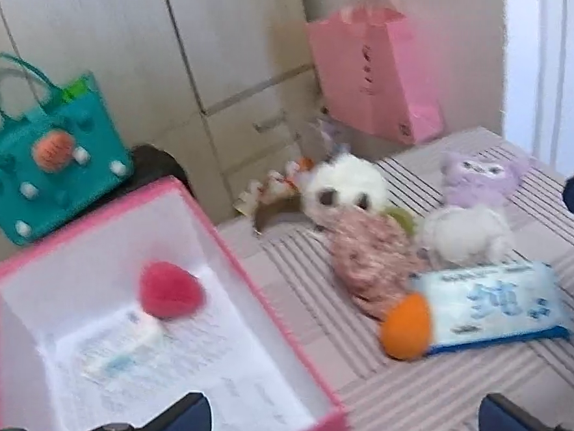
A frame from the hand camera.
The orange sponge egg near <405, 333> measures 1.5 inches across.
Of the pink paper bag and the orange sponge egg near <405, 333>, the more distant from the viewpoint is the pink paper bag.
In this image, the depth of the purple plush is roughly 19.1 inches.
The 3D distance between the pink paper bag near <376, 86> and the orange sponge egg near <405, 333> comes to 28.6 inches.
